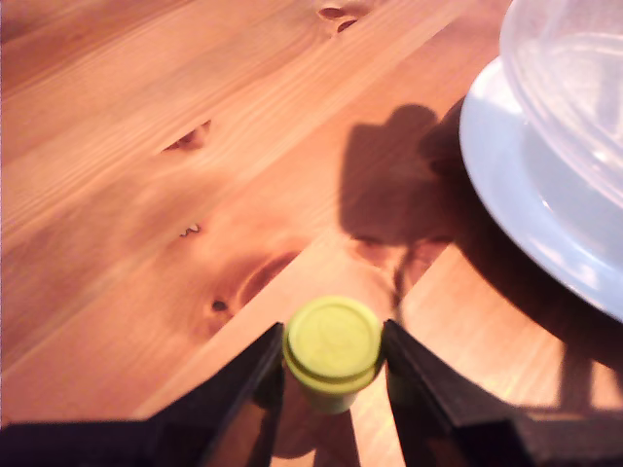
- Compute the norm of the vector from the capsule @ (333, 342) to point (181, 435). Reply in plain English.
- The actual distance between the capsule @ (333, 342) and point (181, 435) is close to 2.5in.
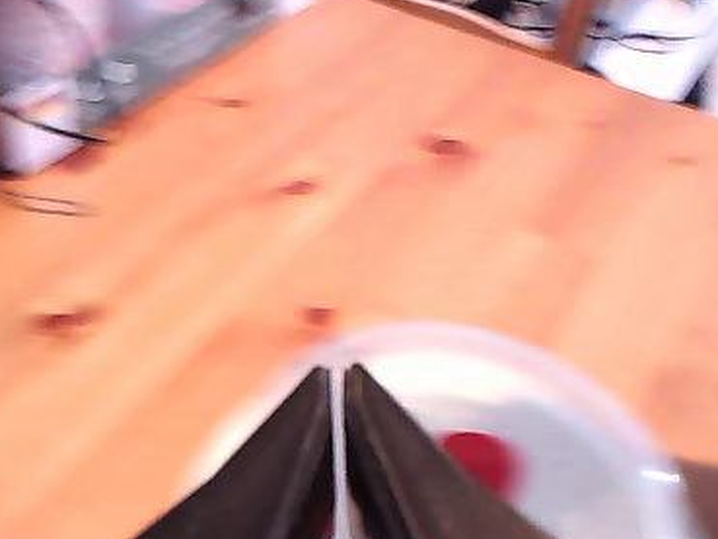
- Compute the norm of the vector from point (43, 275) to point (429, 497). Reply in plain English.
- The actual distance between point (43, 275) and point (429, 497) is close to 15.6in.
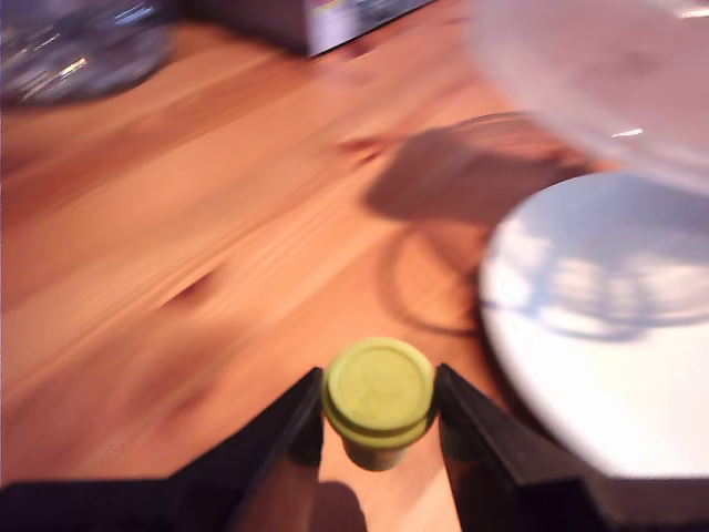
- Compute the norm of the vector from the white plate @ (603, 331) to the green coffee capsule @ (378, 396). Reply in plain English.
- The actual distance between the white plate @ (603, 331) and the green coffee capsule @ (378, 396) is close to 5.8in.
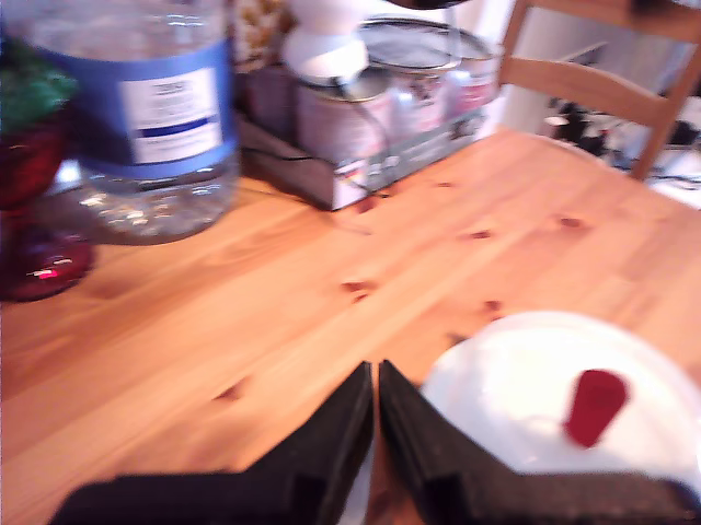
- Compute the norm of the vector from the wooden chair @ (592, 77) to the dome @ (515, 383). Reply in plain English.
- The actual distance between the wooden chair @ (592, 77) and the dome @ (515, 383) is close to 23.7in.
